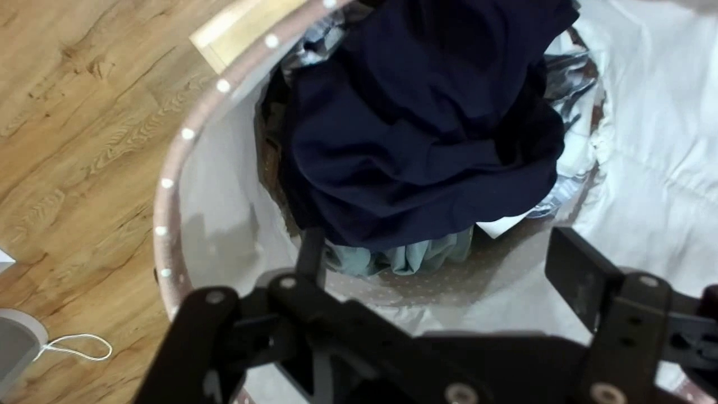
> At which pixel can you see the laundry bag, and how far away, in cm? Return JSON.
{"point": [168, 185], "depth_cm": 18}
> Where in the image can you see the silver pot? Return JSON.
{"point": null}
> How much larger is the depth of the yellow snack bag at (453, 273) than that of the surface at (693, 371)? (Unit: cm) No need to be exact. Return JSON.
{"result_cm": null}
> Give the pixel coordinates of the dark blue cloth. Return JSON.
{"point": [415, 151]}
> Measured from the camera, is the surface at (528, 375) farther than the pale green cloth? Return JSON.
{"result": false}
